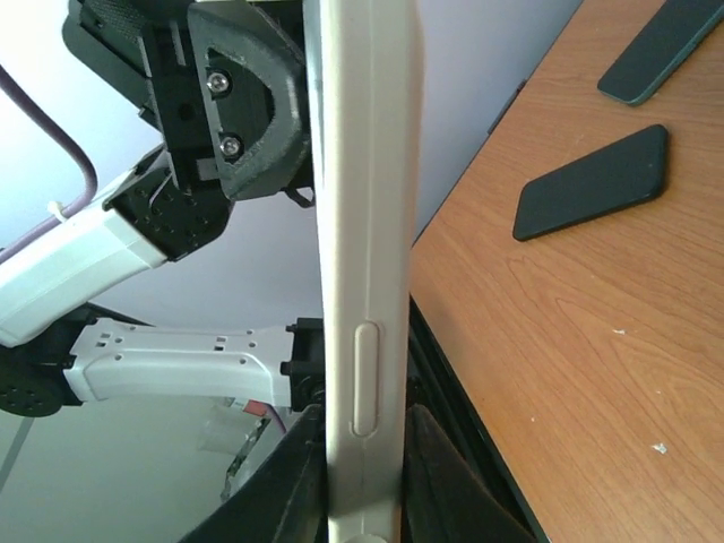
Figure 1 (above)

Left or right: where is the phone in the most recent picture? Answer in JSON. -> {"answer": "right"}
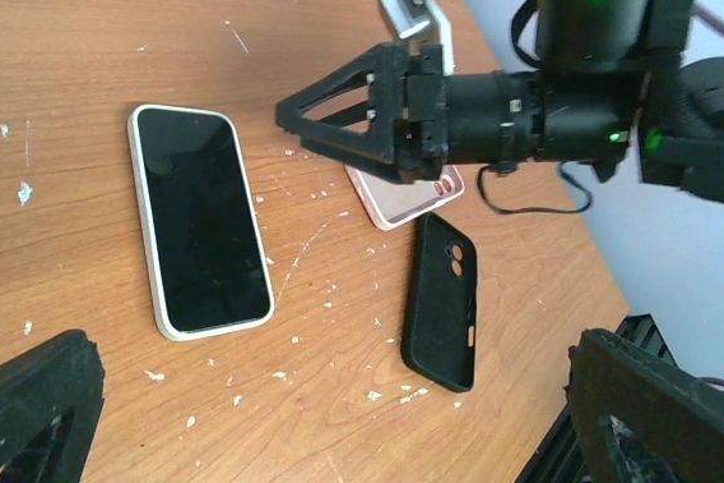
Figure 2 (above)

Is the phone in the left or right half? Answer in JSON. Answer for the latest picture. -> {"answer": "left"}
